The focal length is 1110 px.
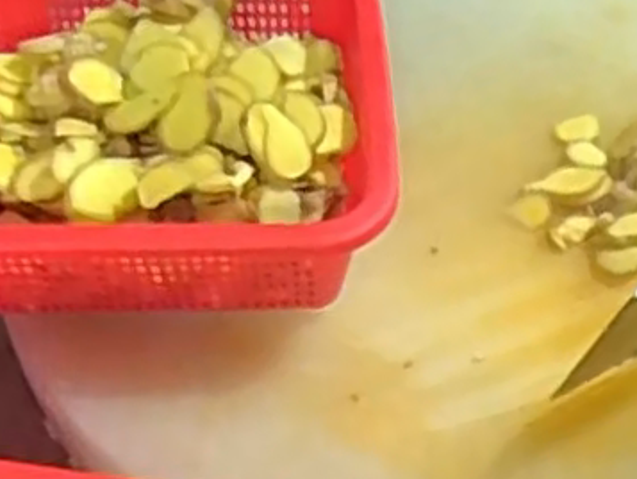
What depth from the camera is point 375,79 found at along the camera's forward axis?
45.2 centimetres

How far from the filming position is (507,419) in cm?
41.6

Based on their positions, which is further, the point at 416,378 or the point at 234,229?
the point at 416,378

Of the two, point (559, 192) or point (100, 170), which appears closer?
point (100, 170)

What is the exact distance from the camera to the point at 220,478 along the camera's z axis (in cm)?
40.6

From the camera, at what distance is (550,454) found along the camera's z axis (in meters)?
0.405

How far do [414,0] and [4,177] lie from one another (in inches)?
10.86

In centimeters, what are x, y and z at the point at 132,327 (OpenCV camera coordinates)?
(-7.2, 3.4, 43.8)

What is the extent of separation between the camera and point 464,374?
43.1cm

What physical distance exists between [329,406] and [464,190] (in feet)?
0.463

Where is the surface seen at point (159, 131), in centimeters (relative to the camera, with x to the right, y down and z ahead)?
(-6.1, -4.2, 42.9)

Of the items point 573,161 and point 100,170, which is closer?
point 100,170

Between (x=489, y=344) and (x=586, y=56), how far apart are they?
227 millimetres

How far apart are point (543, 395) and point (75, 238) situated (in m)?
0.182

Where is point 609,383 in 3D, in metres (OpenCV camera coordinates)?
(0.111, 0.054, 0.421)

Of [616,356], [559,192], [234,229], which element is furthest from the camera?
[559,192]

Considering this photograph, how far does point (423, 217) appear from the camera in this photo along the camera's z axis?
492 mm

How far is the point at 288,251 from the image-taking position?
396 mm

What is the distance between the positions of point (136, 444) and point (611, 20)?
370 mm

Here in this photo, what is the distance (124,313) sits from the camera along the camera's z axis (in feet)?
1.431

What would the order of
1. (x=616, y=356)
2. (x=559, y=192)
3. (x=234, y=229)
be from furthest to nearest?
(x=559, y=192) > (x=616, y=356) > (x=234, y=229)

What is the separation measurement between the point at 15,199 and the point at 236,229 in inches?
3.82

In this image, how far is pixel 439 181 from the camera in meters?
0.513
